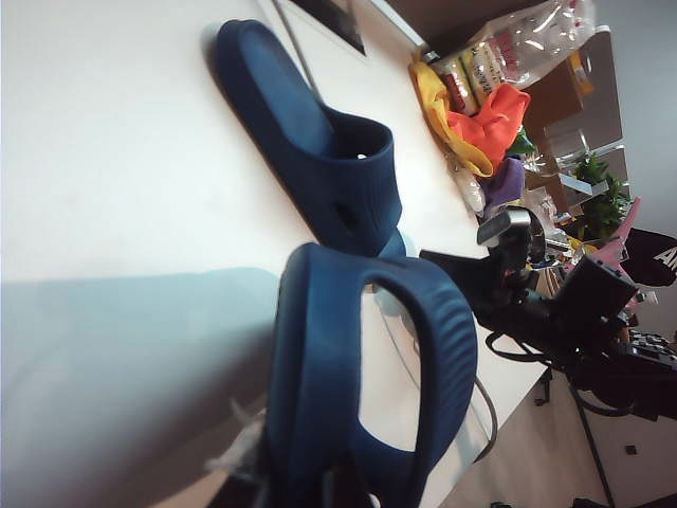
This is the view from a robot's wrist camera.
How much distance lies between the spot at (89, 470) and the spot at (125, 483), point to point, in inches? That's roughly 0.8 inches.
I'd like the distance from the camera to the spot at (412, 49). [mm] 892 millimetres, roughly.
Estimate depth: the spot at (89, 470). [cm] Maybe 22.2 centimetres.
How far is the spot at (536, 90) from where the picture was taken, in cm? Roughly 95.8 centimetres from the viewpoint.
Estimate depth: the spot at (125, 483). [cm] Around 23.4 centimetres.
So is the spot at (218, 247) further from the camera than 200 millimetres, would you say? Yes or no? Yes.
